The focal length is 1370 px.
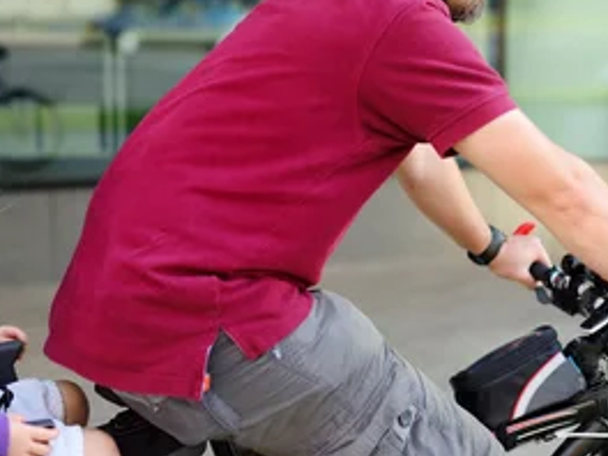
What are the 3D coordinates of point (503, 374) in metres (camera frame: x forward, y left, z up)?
(2.61, -0.38, -0.28)

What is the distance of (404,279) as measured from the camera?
8.01 meters

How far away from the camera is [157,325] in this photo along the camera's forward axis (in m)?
2.28

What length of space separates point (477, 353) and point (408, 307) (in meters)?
0.96

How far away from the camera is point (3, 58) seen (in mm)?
8391

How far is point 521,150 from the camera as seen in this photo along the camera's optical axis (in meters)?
2.21

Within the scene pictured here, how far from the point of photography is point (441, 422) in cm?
245

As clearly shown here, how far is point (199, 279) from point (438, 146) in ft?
1.46

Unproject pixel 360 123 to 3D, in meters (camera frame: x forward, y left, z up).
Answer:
(2.25, -0.09, 0.17)

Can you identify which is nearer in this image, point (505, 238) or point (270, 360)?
point (270, 360)

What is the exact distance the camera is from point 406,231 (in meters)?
8.52

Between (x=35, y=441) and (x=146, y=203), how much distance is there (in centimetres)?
42

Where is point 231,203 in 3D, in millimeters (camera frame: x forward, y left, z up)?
(2260, 119, 40)

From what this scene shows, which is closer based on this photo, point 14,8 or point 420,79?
point 420,79

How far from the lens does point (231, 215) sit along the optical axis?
7.41 feet

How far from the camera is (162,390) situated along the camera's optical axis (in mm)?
2292

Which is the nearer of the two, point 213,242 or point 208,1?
point 213,242

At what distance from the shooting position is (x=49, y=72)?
8.50m

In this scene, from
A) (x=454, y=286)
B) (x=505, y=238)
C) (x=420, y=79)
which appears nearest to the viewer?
(x=420, y=79)

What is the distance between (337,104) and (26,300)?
5501 millimetres

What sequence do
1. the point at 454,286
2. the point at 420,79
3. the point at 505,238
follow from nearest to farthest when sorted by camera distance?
the point at 420,79
the point at 505,238
the point at 454,286

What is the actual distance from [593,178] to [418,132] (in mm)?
321

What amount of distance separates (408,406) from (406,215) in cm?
611
